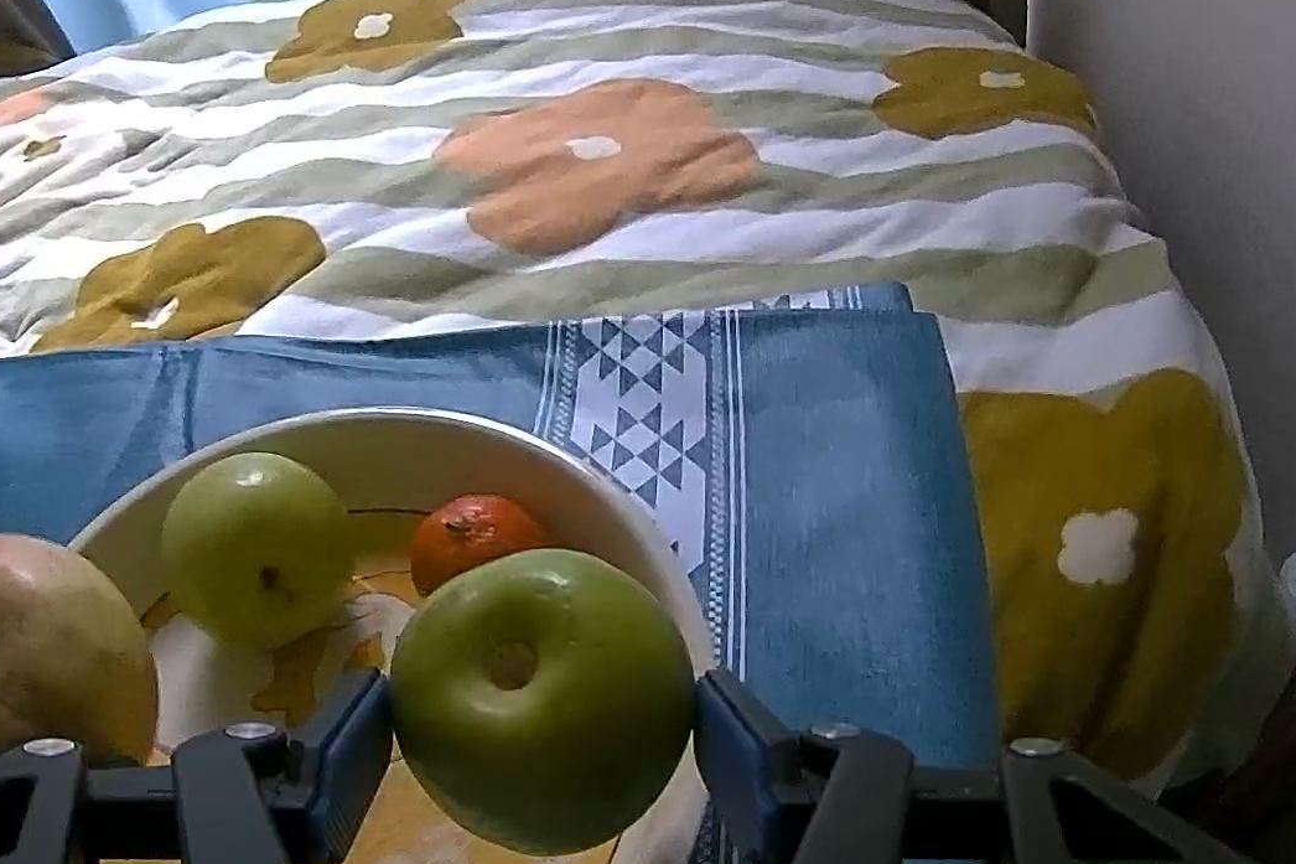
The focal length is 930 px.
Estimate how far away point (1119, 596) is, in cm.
43.1
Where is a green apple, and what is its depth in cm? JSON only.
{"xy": [539, 678], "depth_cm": 12.9}
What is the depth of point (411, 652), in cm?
13.8
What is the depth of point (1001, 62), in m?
0.820
